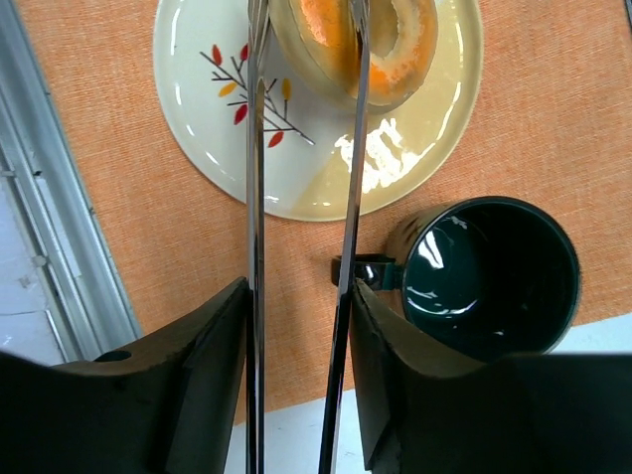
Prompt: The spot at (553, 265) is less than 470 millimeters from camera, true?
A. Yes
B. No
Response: A

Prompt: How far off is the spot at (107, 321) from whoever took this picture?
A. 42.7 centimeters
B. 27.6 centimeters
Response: B

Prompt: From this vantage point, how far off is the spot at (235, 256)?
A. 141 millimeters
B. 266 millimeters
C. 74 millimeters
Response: B

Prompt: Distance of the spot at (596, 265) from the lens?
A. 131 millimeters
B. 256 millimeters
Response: B

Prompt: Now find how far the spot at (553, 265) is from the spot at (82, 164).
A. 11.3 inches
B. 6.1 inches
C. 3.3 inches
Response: A

